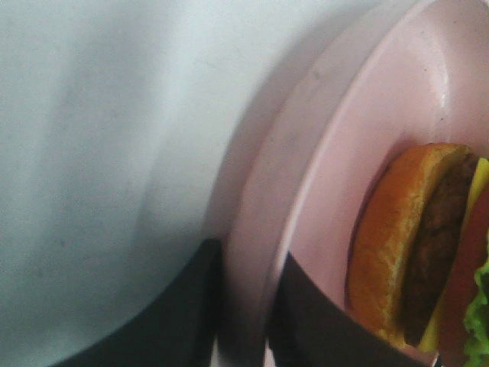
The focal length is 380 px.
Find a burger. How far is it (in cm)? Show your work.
Pixel: (418, 277)
Edges: (417, 146), (417, 348)
Size in the image = 348 - 146 = 202 px
True size ~ 8.4 cm
Distance = focal length * true size / size in the image = 380 * 8.4 / 202 = 15.8 cm
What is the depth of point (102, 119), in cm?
8.8
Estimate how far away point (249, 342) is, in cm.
8.9
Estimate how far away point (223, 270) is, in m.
0.101
